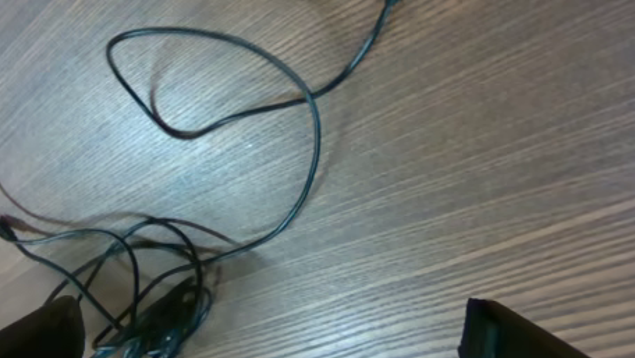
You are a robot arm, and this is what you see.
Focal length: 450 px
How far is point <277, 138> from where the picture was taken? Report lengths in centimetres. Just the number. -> 27.6
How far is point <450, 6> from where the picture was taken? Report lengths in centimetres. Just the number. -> 22.5
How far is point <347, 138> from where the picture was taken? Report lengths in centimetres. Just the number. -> 26.3
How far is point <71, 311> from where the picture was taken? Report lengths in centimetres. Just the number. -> 8.8
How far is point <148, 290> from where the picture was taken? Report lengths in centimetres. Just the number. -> 35.1
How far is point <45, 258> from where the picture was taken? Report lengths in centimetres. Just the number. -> 37.9
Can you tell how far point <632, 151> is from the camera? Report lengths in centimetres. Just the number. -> 22.3
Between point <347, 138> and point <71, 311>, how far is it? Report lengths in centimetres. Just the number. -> 19.4
